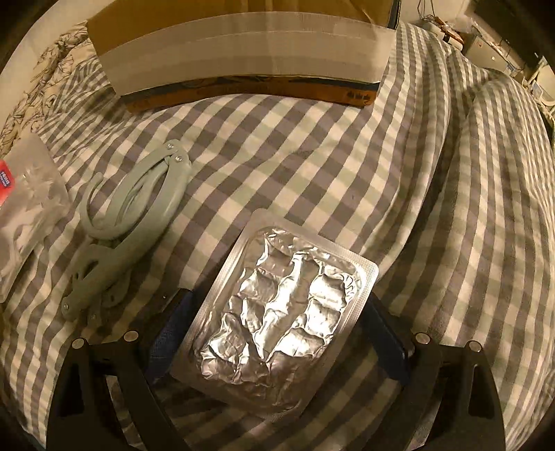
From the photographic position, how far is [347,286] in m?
0.093

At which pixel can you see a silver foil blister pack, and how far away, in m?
[278,323], 0.088 m

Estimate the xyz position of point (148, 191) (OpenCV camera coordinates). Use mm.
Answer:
(-71, -23, 101)

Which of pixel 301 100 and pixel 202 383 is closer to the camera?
pixel 202 383

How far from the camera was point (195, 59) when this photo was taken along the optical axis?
94 mm

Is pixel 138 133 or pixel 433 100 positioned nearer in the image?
pixel 138 133

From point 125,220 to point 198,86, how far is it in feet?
0.335

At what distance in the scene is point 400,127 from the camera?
0.134 m

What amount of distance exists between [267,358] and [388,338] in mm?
54

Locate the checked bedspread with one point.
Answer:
[468,208]

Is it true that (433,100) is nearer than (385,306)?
No

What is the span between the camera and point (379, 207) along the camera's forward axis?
0.356 feet

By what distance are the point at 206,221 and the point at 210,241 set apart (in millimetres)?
10

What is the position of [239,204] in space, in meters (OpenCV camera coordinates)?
(-0.018, -0.014, 0.101)

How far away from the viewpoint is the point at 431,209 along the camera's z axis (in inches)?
4.15

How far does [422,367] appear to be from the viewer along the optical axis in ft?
0.163

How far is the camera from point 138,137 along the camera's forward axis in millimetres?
106

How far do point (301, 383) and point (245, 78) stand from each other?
0.564ft

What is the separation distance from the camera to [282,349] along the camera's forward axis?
86 mm

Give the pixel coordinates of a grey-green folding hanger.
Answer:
[132,222]
